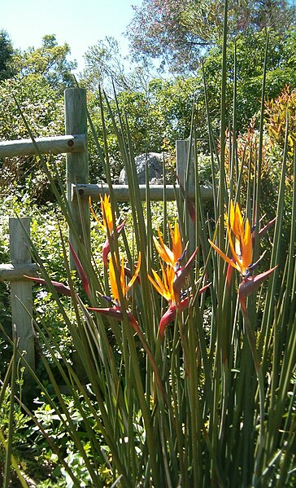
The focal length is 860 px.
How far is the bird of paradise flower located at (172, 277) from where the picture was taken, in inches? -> 100
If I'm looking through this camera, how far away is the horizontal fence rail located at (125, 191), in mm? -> 4951
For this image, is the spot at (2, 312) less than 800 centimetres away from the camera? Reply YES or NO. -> YES.
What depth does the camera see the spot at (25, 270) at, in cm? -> 473
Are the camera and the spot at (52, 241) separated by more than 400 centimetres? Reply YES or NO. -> YES.
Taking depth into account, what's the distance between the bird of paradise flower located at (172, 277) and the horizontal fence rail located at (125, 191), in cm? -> 244
